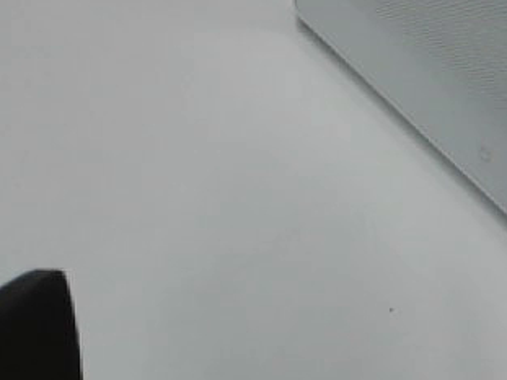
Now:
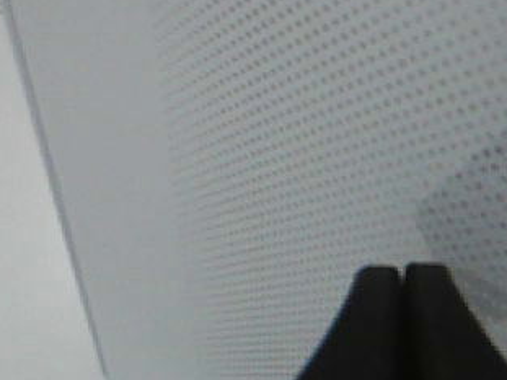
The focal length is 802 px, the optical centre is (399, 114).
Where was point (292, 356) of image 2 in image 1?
out of view
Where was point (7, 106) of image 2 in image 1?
out of view
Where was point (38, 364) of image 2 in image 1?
out of view
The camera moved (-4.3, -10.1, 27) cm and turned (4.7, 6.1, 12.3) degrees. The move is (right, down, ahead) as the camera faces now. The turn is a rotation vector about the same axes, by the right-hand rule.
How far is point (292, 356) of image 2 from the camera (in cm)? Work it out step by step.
Match in image 1: out of view, so can't triangulate
Estimated depth: about 17.3 cm
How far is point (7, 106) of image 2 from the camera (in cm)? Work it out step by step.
Match in image 1: out of view, so can't triangulate
Estimated depth: about 39.0 cm
